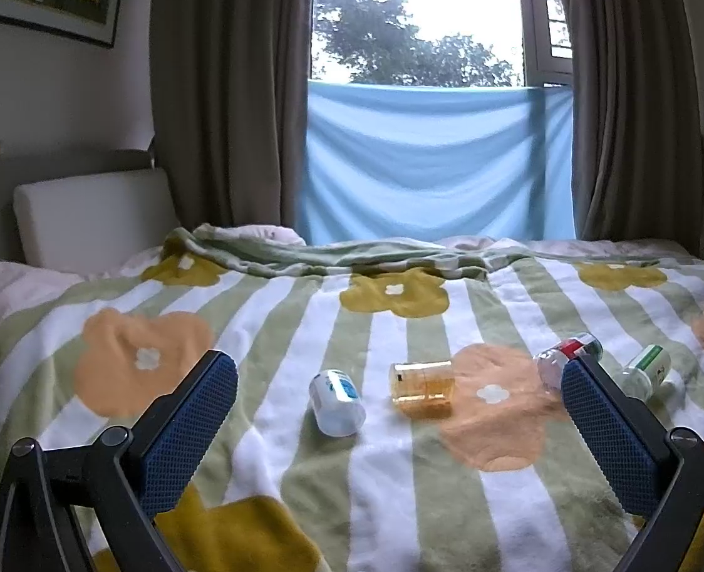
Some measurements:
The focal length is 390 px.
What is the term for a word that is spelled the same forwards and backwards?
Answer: A palindrome
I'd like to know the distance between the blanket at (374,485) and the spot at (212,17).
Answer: 1444 mm
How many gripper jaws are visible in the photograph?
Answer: There are two gripper jaws visible.
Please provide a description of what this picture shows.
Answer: A gripper with two dark jaws is positioned before several small plastic containers lying on a striped, floral blanket, with a curtained window in the background.
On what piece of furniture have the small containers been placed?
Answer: A bed
